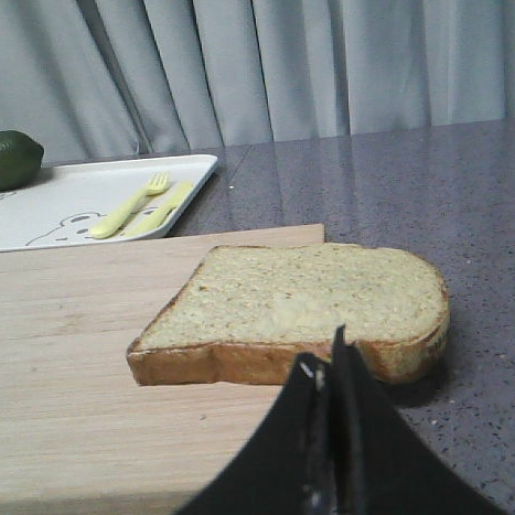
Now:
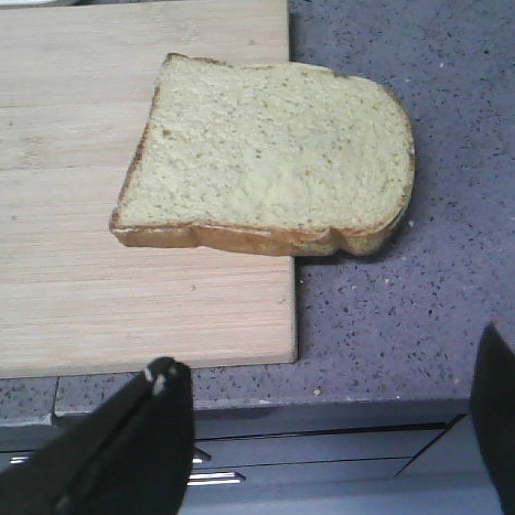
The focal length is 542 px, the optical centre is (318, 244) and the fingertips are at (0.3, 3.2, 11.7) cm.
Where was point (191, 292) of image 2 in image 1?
[200, 421]
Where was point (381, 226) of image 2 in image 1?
[416, 340]
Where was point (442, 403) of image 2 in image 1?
out of view
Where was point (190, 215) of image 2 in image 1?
[212, 338]
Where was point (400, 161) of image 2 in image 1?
[432, 296]
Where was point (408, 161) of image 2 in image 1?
[440, 295]
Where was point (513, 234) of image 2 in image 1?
out of view
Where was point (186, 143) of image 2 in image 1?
[220, 293]
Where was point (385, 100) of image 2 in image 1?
[412, 259]
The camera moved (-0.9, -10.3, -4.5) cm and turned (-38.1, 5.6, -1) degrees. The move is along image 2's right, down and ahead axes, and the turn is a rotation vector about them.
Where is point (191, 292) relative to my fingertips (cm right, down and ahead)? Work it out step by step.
In image 1: (200, 421)
Lens distortion: small
With the camera's turn undone = (200, 421) rotated by (38.1, -5.6, 1) degrees = (139, 43)
Parallax in y = 43 - 292 = -249 px
Pixels from centre = 43 - 244 = -201 px
Depth = (focal length * move down - pixels from centre * move ahead) / parallax = (542 * (-10.3) - (-201) * (-4.5)) / (-249) = (-5582.6 - 904.5) / (-249) = -6487.1 / (-249) = 26.1 cm
Right of the camera = (x - centre x) * depth / focal length = (191 - 318) * 26.1 / 542 = -6.1 cm
Down from the camera = (y - centre y) * depth / focal length = (292 - 244) * 26.1 / 542 = 2.3 cm
Offset = (right, down, depth) - fingertips = (-6.1, 2.3, 26.1) - (0.3, 3.2, 11.7) = (-6.4, -0.9, 14.4) cm
Between the fingers? no
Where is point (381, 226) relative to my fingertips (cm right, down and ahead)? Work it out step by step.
In image 1: (416, 340)
Lens distortion: small
With the camera's turn undone = (416, 340) rotated by (38.1, -5.6, 1) degrees = (370, -42)
Parallax in y = -42 - 226 = -268 px
Pixels from centre = -42 - 244 = -286 px
Depth = (focal length * move down - pixels from centre * move ahead) / parallax = (542 * (-10.3) - (-286) * (-4.5)) / (-268) = (-5582.6 - 1287) / (-268) = -6869.6 / (-268) = 25.6 cm
Right of the camera = (x - centre x) * depth / focal length = (381 - 318) * 25.6 / 542 = 3.0 cm
Down from the camera = (y - centre y) * depth / focal length = (226 - 244) * 25.6 / 542 = -0.9 cm
Offset = (right, down, depth) - fingertips = (3.0, -0.9, 25.6) - (0.3, 3.2, 11.7) = (2.7, -4.1, 13.9) cm
Between the fingers? no
